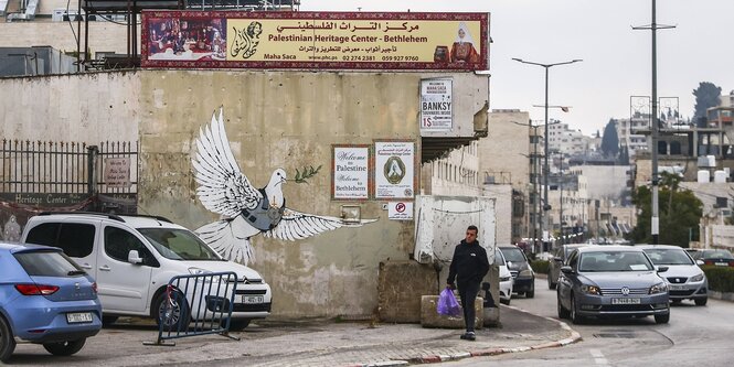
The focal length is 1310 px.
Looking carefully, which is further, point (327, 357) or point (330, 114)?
point (330, 114)

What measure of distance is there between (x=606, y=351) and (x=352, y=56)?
808 centimetres

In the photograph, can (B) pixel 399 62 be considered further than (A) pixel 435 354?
Yes

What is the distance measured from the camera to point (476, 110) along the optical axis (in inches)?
950

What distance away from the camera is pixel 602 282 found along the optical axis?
24.8 meters

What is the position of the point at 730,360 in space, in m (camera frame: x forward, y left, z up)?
(16.62, -4.61, -2.26)

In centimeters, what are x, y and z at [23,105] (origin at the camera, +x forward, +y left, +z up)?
(2555, 669, 153)

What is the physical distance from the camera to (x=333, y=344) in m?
19.0

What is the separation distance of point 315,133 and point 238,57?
200 cm

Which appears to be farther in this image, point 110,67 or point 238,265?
point 110,67

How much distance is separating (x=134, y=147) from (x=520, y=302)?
14598 mm

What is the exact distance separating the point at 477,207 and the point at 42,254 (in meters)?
9.30

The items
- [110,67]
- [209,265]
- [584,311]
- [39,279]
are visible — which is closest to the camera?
[39,279]

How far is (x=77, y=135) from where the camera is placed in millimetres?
24844

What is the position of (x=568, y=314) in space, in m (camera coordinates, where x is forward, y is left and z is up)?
(26.84, -4.14, -2.69)

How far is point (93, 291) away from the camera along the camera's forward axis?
16219 mm

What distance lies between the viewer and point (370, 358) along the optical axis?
16.8 m

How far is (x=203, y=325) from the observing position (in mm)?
20047

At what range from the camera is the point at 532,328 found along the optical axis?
75.7 feet

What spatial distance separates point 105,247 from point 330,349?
5164 millimetres

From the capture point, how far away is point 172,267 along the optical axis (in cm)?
2075

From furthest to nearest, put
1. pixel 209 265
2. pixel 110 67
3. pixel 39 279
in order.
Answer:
1. pixel 110 67
2. pixel 209 265
3. pixel 39 279

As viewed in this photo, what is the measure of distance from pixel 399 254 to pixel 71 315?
30.9ft
